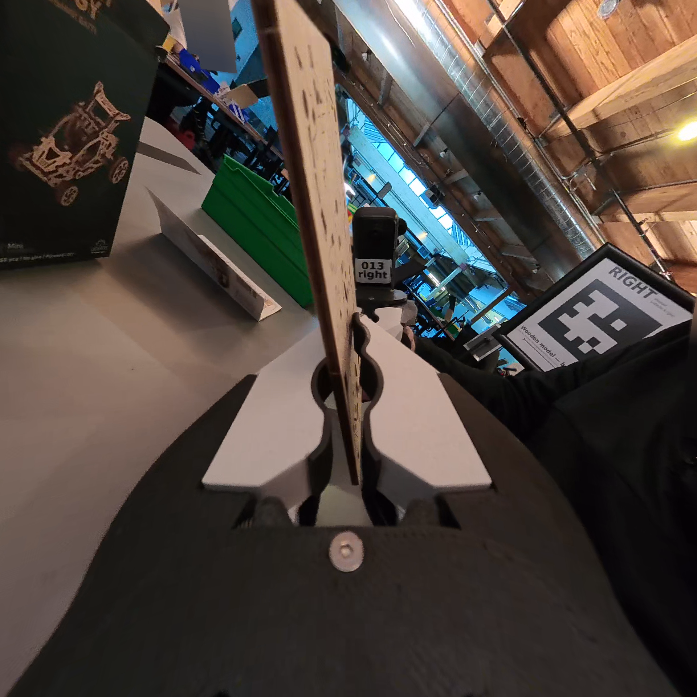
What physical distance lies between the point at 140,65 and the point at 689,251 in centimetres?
529.7

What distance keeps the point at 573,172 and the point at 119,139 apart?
4.903 metres

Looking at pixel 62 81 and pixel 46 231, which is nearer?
pixel 62 81

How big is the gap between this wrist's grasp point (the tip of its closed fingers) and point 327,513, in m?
0.187

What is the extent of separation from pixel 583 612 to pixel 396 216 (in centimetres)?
29.2

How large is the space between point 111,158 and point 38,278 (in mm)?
101

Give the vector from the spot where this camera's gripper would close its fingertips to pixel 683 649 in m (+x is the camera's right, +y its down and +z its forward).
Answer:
(0.220, 0.213, 0.040)

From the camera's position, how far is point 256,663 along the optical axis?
38 mm

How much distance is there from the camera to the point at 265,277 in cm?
54.0

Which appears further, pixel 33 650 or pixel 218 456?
pixel 33 650

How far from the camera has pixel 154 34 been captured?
7.71 inches

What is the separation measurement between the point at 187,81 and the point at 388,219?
3.181 meters

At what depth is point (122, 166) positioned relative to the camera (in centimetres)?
22.7

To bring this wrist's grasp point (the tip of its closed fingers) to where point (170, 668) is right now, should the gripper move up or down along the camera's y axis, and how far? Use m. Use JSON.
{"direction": "down", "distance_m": 0.057}

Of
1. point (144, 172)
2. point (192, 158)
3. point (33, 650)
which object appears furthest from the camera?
point (192, 158)

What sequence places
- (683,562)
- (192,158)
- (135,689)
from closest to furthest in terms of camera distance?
(135,689), (683,562), (192,158)

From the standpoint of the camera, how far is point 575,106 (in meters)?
3.157

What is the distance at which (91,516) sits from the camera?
0.141 metres

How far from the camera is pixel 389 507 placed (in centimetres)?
31.4

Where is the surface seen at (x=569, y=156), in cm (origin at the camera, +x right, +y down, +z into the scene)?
(270.0, -234.9, 357.4)

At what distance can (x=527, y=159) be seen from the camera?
343.2 cm

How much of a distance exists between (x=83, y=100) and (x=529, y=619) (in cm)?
30.0

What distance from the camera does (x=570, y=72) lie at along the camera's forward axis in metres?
3.019

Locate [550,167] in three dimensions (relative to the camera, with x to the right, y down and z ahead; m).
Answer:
(2.423, -2.175, 3.507)

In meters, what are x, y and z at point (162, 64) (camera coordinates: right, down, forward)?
(-1.314, -2.013, 2.070)

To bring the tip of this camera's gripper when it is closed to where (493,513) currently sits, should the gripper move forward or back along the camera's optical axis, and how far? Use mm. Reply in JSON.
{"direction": "back", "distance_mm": 93}

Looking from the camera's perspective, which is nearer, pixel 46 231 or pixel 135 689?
pixel 135 689
